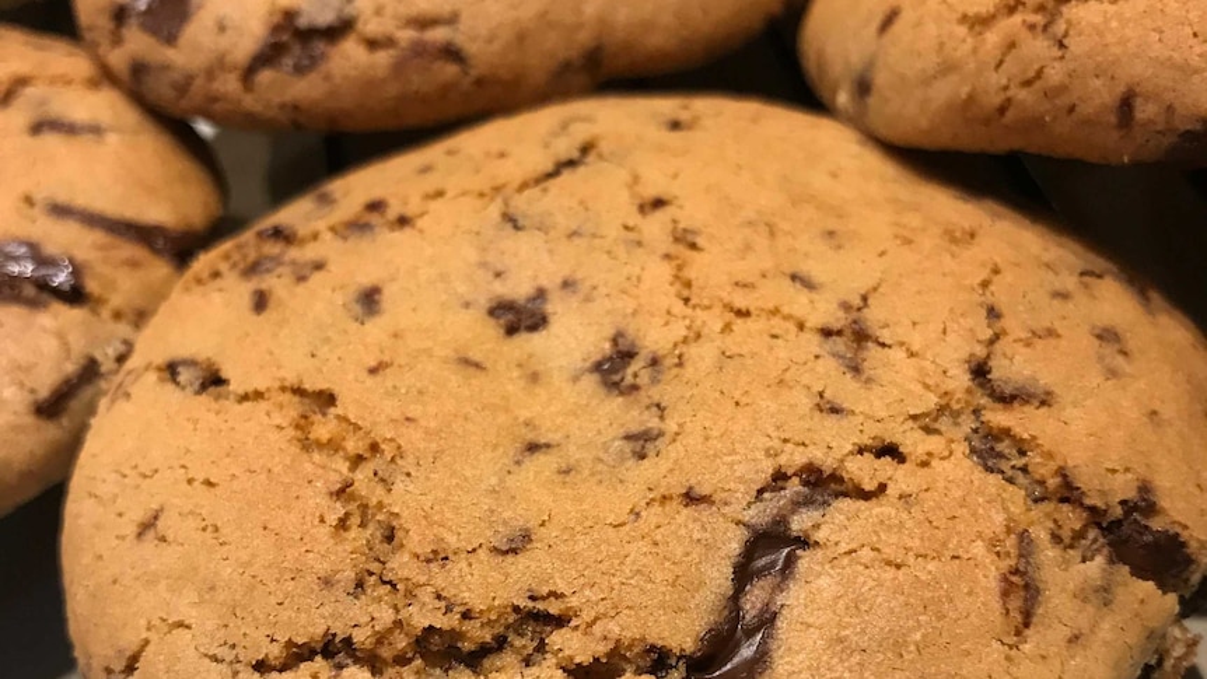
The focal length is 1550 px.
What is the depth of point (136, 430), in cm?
10.8
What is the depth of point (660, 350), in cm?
10.3
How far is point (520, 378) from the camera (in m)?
0.104
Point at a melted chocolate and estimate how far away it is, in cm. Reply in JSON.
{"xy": [132, 231], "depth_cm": 11.9}
